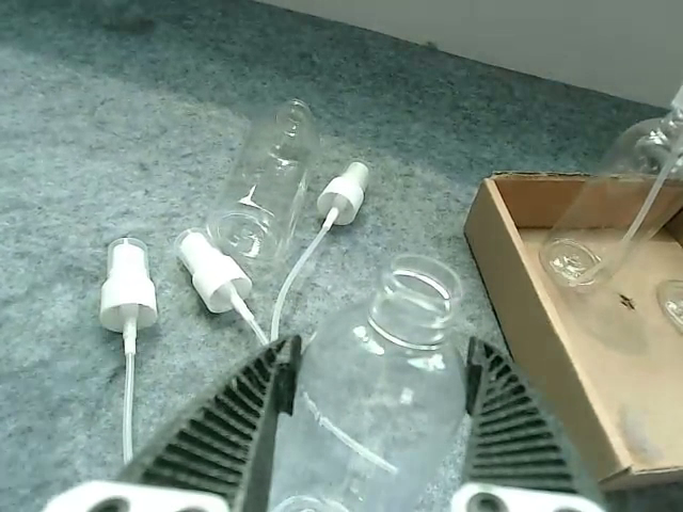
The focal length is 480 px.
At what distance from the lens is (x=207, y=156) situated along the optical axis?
0.296m

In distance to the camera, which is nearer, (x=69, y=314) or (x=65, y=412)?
(x=65, y=412)

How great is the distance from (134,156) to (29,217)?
66 mm

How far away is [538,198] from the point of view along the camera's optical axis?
280mm

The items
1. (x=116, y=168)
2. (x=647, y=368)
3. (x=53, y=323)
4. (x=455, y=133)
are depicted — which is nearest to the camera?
(x=53, y=323)

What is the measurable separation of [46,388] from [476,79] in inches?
14.50

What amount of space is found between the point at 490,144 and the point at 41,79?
0.309 m

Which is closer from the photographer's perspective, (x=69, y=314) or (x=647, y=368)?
(x=69, y=314)

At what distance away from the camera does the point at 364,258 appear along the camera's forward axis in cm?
26.5

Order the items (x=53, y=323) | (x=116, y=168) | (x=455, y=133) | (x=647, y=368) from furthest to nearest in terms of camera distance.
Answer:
1. (x=455, y=133)
2. (x=116, y=168)
3. (x=647, y=368)
4. (x=53, y=323)

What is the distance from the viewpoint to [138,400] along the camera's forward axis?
0.199 meters

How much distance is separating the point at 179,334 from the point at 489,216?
0.165m

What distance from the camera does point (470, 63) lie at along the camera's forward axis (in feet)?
1.374

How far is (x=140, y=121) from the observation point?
307 mm

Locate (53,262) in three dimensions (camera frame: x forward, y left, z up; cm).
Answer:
(23.3, 14.4, -0.3)

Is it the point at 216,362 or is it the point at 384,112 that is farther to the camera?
the point at 384,112

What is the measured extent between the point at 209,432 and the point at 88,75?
32.5 centimetres

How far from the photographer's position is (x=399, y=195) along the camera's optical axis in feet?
0.989

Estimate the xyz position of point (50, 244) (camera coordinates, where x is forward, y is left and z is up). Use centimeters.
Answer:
(23.9, 15.0, 0.6)

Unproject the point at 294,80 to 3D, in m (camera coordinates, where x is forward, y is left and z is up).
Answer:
(0.362, 0.045, 0.132)

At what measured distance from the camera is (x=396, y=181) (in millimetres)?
309

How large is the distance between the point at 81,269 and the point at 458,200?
21.6cm

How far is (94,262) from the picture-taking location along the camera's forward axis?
0.236 m
